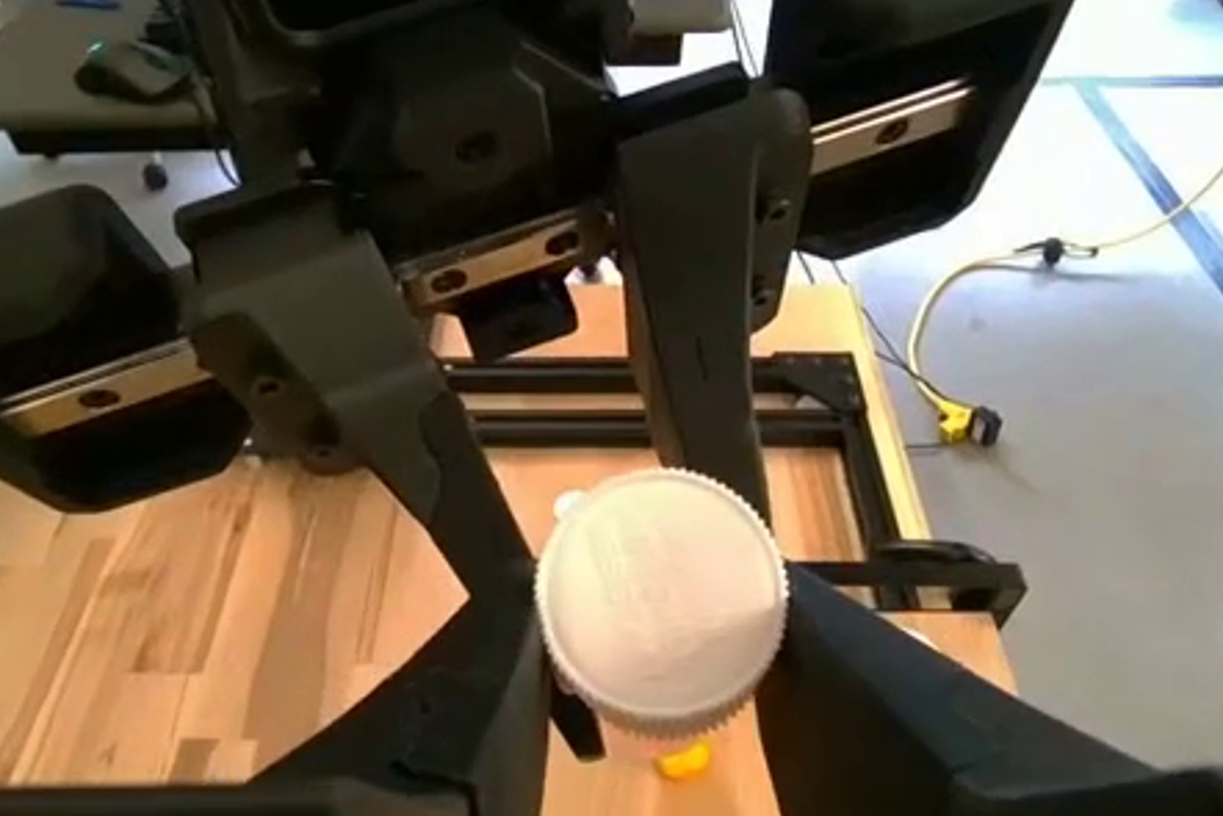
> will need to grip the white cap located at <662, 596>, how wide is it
2.5 cm
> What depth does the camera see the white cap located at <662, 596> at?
9.0 cm
